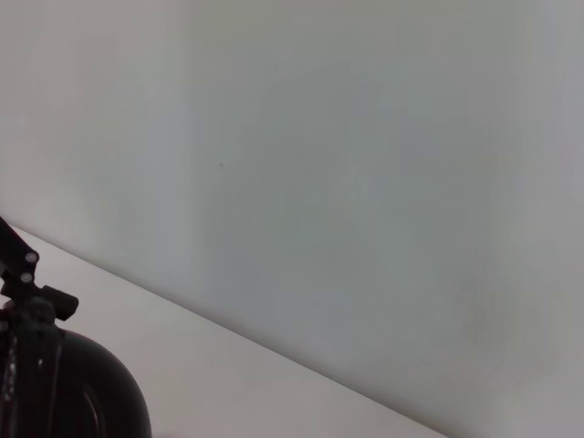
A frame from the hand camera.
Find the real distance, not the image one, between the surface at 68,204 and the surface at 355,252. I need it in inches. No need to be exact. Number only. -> 14
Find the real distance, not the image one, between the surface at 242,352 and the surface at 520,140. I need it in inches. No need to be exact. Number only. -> 11
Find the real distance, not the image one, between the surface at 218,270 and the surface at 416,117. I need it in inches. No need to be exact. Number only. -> 9
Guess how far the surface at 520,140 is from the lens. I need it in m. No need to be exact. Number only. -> 0.30
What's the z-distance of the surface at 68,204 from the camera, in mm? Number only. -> 606
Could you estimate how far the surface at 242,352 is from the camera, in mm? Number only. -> 469
